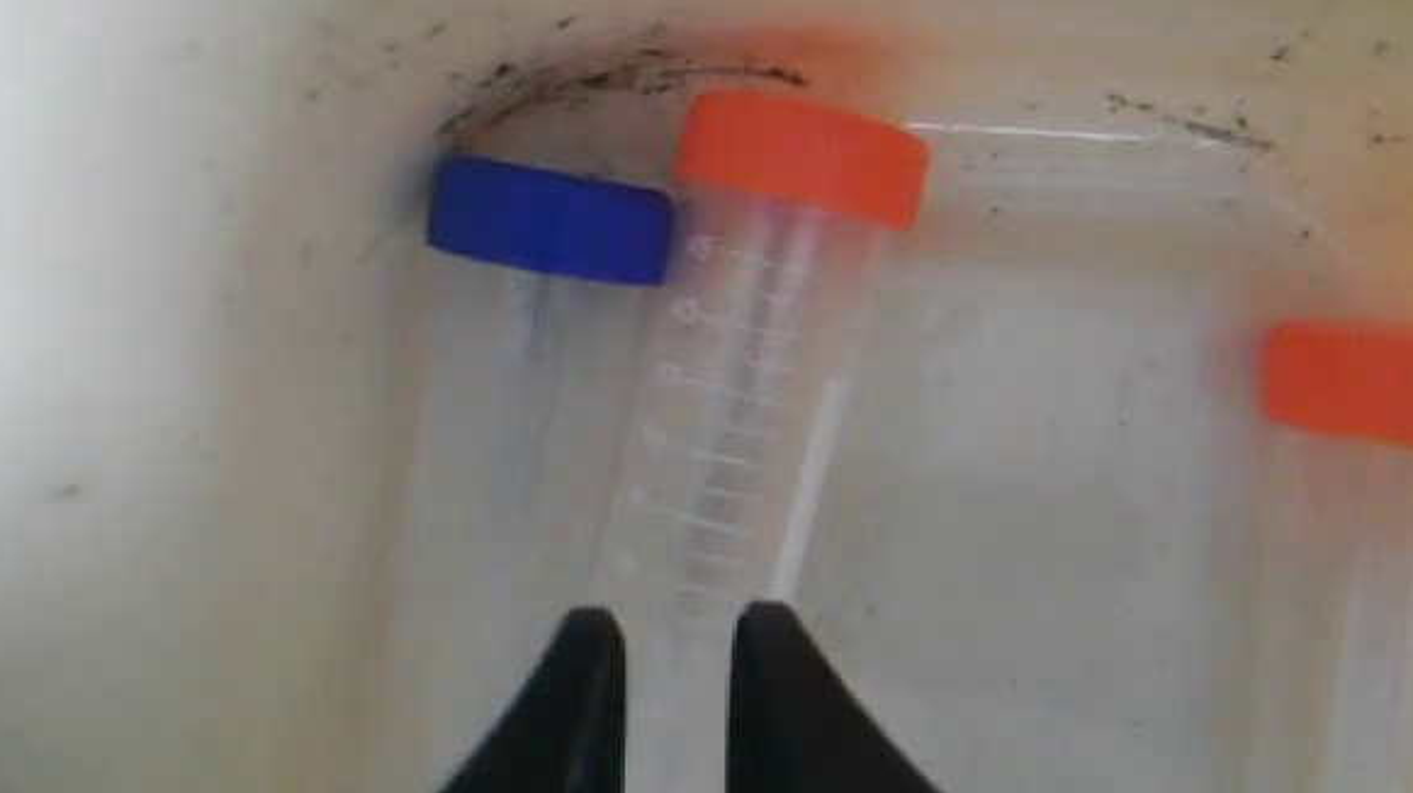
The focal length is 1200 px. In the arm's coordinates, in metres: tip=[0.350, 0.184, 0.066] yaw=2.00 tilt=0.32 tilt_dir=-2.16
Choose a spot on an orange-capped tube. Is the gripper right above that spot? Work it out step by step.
Orange-capped tube: pixel (747, 375)
Going straight down, the gripper lands at: (741, 547)
Gap right in the image ≈ 0.000 m
Gap up in the image ≈ 0.026 m
Image right, in the arm's axes = (cos(yaw), sin(yaw)) = (cos(2.00), sin(2.00)) = (-0.416, 0.909)
Image up, in the arm's axes = (-sin(yaw), cos(yaw)) = (-0.909, -0.416)
Move = gap right · image right + gap up · image up = 0.000 · (-0.416, 0.909) + 0.026 · (-0.909, -0.416) = (-0.024, -0.011) m
New position = tip + move = (0.350, 0.184) + (-0.024, -0.011) = (0.326, 0.173) m
Distance to move = √((-0.024)² + (-0.011)²) = 0.026 m
Lined up (within 0.02 m)? 0.026 ≥ 0.02, so no
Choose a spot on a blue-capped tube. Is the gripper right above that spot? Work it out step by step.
Blue-capped tube: pixel (543, 217)
Going straight down, the gripper lands at: (741, 547)
Gap right in the image ≈ -0.027 m
Gap up in the image ≈ 0.049 m
Image right, in the arm's axes = (cos(yaw), sin(yaw)) = (cos(2.00), sin(2.00)) = (-0.416, 0.909)
Image up, in the arm's axes = (-sin(yaw), cos(yaw)) = (-0.909, -0.416)
Move = gap right · image right + gap up · image up = -0.027 · (-0.416, 0.909) + 0.049 · (-0.909, -0.416) = (-0.033, -0.045) m
New position = tip + move = (0.350, 0.184) + (-0.033, -0.045) = (0.317, 0.139) m
Distance to move = √((-0.033)² + (-0.045)²) = 0.056 m
Lined up (within 0.02 m)? 0.056 ≥ 0.02, so no
